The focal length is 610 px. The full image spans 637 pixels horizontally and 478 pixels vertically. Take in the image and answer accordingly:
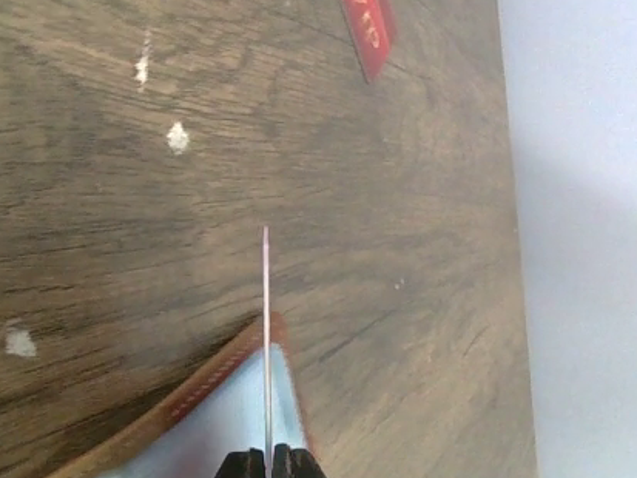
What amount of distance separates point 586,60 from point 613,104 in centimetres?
4.7

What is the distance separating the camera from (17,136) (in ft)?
0.338

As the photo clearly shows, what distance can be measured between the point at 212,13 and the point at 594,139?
1.685 feet

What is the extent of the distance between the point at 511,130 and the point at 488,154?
0.515ft

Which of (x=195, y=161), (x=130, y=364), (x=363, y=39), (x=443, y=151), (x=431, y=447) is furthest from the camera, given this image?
(x=443, y=151)

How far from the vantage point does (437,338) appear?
0.322 m

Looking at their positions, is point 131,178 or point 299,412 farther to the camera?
point 299,412

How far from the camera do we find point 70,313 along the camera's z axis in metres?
0.109

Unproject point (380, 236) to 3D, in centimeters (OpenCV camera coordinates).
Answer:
(2.5, -0.1, 25.9)

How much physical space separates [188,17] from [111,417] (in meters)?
0.098

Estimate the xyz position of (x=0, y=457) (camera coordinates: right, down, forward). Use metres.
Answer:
(-0.053, 0.036, 0.094)

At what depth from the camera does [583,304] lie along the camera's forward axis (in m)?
0.604

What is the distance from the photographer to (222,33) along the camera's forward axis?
0.540ft

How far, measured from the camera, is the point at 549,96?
60.0cm

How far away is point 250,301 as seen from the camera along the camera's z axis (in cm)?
16.5

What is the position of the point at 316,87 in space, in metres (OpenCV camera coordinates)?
(-0.001, -0.053, 0.215)

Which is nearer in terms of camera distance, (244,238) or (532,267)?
(244,238)

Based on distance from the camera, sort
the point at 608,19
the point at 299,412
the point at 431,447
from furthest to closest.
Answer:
the point at 608,19, the point at 431,447, the point at 299,412

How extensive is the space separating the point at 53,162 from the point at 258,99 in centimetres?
8.1

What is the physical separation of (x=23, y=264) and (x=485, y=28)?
47.7cm

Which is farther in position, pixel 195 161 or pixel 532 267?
pixel 532 267

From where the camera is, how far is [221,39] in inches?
6.43

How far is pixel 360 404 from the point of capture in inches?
8.91
